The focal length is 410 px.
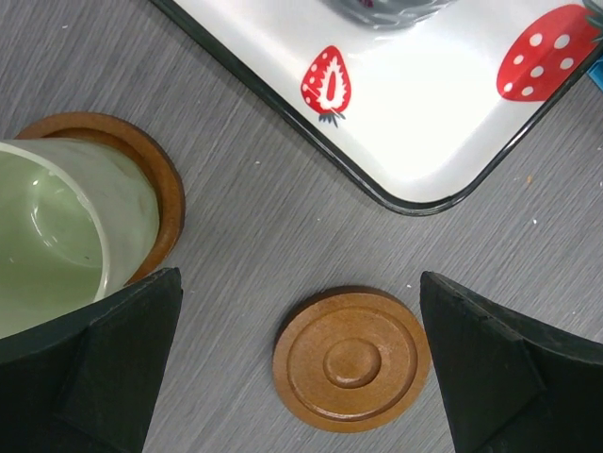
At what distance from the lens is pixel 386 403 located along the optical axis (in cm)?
28.8

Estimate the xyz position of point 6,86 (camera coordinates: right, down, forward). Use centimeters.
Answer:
(-17.3, -8.2, 23.8)

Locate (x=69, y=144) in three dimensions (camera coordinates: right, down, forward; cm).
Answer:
(-10.7, -3.7, 18.7)

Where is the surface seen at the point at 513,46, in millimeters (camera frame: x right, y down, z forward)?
(128, -108, 243)

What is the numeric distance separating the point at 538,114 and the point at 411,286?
0.132m

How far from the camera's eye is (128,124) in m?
0.241

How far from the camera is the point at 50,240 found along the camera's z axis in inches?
9.91

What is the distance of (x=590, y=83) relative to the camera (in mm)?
253

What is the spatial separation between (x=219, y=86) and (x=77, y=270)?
14.1 centimetres

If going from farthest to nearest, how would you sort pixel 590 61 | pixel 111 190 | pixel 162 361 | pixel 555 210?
pixel 555 210 → pixel 590 61 → pixel 111 190 → pixel 162 361

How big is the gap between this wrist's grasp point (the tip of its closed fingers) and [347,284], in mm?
133

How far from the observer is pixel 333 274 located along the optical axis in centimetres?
27.4

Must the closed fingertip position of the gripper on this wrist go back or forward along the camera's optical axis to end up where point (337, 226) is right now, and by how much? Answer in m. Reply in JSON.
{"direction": "forward", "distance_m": 0.117}

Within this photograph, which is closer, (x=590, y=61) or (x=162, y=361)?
(x=162, y=361)

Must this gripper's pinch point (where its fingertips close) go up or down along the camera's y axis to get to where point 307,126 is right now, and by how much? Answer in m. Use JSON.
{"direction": "up", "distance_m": 0.077}

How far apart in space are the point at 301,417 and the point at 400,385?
0.073m

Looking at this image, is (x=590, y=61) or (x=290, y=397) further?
(x=290, y=397)

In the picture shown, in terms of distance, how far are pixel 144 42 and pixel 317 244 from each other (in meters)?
0.159

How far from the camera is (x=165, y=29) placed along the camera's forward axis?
0.235 metres

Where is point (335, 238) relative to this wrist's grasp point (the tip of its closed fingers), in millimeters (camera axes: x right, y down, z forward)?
(24, -11, 119)

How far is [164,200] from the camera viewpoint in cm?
24.6

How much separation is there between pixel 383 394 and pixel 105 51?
28.4 cm

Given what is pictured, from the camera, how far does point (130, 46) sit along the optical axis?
9.29 inches

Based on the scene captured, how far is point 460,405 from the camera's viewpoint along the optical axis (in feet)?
0.363

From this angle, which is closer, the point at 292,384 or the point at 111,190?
the point at 111,190

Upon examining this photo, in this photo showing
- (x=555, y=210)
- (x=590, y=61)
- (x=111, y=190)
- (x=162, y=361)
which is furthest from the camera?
(x=555, y=210)

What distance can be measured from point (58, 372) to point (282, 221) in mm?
193
